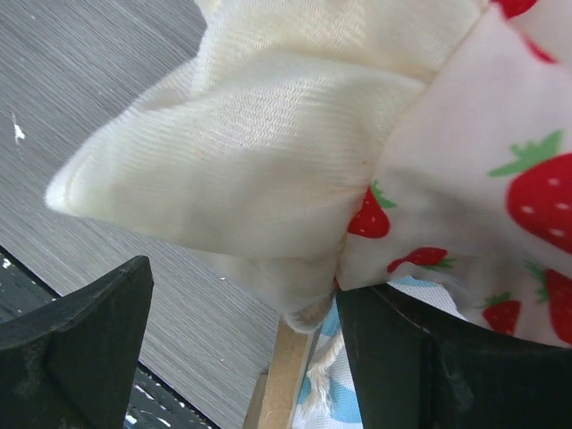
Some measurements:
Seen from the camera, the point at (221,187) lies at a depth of 8 cm.
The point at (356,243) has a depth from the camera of 9 cm.
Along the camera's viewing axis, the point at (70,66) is 26 cm out.
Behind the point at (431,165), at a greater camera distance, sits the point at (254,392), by 22 cm.
